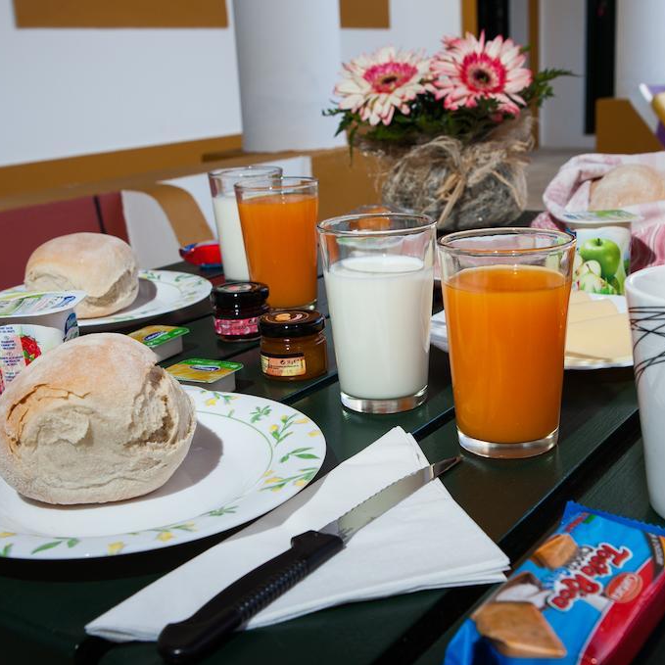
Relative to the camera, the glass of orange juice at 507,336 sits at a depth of 62 centimeters.
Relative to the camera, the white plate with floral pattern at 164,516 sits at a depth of 58 centimeters.
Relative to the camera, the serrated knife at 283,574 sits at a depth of 52 centimeters.
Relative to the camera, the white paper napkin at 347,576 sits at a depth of 52 centimeters.
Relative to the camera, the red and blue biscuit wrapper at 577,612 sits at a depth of 47 centimeters.
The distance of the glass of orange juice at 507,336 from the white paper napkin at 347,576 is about 16 centimeters.
